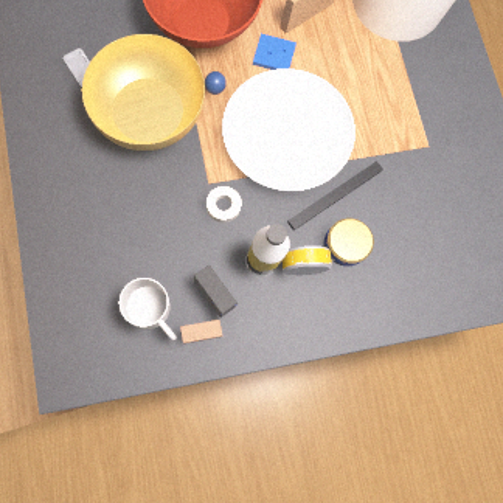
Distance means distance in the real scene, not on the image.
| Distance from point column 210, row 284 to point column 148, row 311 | 5.1 in |
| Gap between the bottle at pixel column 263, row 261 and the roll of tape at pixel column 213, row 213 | 2.6 in |
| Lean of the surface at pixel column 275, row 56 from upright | 89 deg |
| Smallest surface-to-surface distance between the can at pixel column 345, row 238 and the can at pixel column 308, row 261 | 0.4 in |
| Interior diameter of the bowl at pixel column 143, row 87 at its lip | 8.7 in |
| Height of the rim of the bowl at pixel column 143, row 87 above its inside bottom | 2.9 in |
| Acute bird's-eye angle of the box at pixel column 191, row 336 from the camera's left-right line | 11 deg |
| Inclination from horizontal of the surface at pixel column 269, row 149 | 0 deg |
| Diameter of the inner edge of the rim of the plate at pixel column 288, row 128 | 9.8 in |
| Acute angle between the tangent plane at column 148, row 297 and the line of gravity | 89 deg |
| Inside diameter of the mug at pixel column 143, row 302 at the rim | 3.1 in |
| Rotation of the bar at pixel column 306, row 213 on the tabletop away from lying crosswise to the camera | 36 deg |
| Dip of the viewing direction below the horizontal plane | 74 deg |
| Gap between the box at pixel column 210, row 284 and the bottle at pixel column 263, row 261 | 2.5 in |
